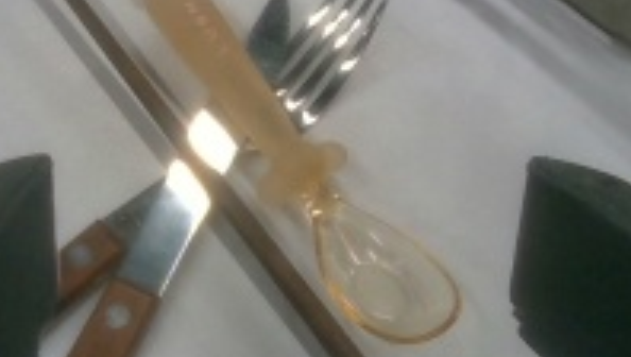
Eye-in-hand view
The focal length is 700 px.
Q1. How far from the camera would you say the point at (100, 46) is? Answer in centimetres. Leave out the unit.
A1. 21.6

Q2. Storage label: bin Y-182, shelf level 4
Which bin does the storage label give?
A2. The label gives bin Y-182.

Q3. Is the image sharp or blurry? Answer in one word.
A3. Blurry

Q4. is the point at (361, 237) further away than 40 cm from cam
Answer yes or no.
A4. No

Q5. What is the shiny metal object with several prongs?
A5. A fork

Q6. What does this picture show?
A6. Several utensils, including a spoon, a fork and wooden-handled knives, lie crossed over each other on a white surface between two dark gripper fingers.

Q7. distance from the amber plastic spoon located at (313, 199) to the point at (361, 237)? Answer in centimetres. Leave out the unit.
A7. 1.7

